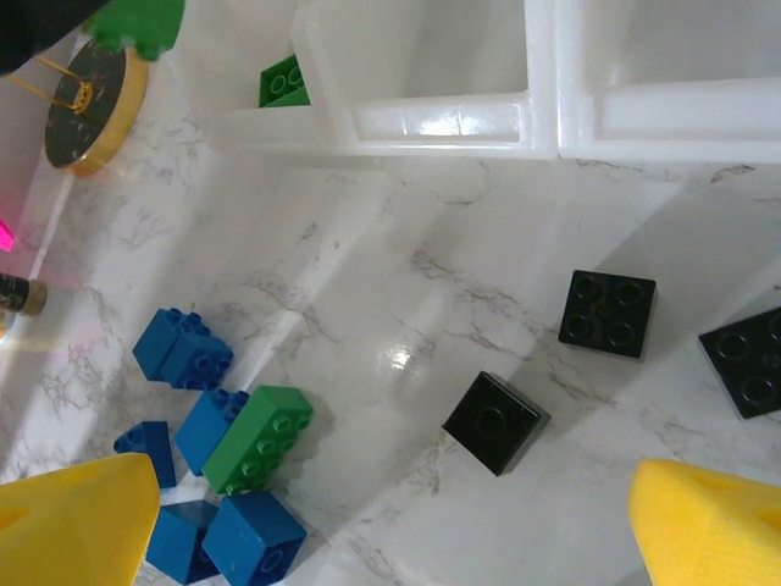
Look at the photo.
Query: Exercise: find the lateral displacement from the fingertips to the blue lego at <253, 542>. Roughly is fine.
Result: left: 71 mm
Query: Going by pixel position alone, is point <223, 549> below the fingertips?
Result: yes
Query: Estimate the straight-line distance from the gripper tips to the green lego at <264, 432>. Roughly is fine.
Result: 184 mm
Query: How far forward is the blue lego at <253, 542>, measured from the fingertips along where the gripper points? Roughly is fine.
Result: 98 mm
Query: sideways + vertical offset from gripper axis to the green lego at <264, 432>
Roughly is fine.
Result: left: 70 mm, down: 103 mm
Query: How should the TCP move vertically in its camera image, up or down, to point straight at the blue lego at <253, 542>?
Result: down
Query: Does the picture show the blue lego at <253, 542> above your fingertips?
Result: no
